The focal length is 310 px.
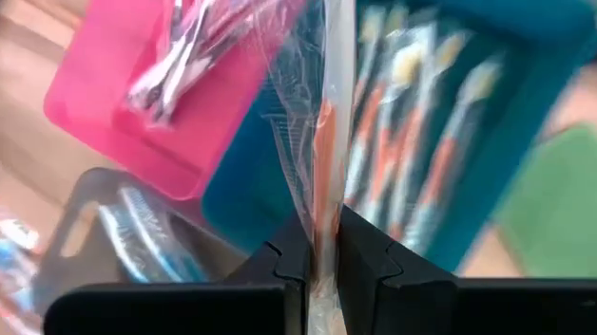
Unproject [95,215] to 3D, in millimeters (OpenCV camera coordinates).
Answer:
(-185, 44, 279)

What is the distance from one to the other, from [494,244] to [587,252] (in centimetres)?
6.2

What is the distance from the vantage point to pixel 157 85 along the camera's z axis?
0.965 ft

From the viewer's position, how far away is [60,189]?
1.177 ft

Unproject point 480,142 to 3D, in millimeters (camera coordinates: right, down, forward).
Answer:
(146, -20, 246)

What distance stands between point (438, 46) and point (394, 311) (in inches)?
9.65

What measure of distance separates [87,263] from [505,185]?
40.1cm

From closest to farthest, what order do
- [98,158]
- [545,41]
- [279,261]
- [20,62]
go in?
1. [279,261]
2. [545,41]
3. [98,158]
4. [20,62]

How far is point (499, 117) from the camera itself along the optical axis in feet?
0.799

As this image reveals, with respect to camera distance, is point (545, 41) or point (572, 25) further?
point (545, 41)

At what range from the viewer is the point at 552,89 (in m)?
0.199

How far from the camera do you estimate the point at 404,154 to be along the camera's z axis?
24.3 cm

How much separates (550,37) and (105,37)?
15.00 inches

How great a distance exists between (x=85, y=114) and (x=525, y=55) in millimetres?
401

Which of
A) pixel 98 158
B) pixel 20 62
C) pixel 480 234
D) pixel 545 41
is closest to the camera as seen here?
pixel 480 234

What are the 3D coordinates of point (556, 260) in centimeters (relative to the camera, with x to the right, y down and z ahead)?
(19.9, 7.2, 23.7)

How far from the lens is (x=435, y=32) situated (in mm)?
242

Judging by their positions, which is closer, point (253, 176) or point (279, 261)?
point (279, 261)

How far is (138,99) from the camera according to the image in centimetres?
30.9

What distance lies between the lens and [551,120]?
0.799 ft

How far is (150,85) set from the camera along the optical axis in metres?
0.296

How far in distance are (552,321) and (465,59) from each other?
263mm
